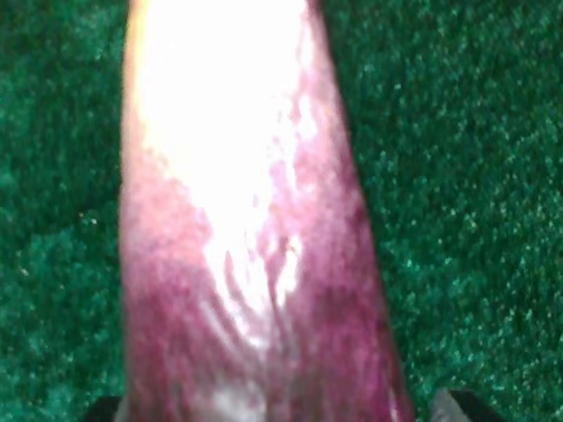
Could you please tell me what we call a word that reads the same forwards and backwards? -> A palindrome
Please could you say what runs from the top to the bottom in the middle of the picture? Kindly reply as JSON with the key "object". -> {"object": "a shiny purple tapered item, probably an eggplant"}
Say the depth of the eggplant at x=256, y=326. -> The depth is 9.0 centimeters.
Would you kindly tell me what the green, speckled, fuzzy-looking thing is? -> A carpet or turf-like surface
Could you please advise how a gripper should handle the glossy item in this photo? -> Grip it gently but securely from both sides, as its smooth surface may be slippery.
